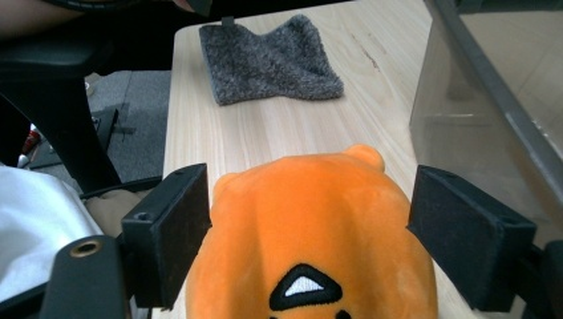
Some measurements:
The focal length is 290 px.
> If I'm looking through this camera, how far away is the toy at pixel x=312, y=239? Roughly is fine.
11 cm
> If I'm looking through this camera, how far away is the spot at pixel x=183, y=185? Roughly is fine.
8 cm
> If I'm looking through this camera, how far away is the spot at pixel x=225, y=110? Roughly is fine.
33 cm
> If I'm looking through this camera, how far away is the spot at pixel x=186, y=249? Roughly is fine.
8 cm
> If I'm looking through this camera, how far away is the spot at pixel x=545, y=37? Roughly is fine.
24 cm
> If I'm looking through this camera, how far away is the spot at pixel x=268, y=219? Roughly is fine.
13 cm
